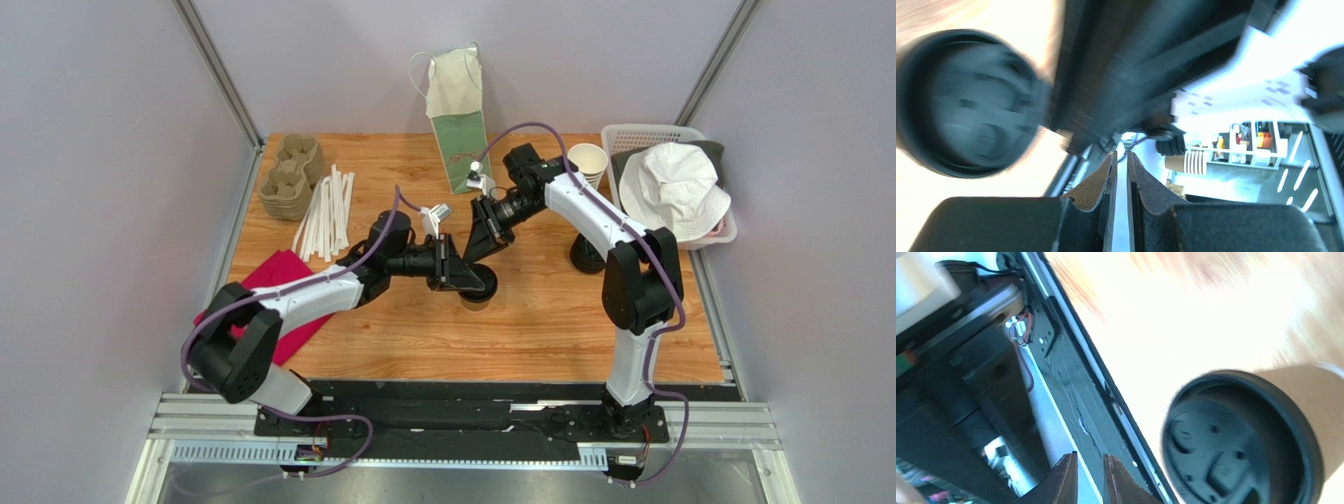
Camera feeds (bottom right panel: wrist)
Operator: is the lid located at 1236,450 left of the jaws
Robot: no
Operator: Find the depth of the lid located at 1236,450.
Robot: approx. 162 mm
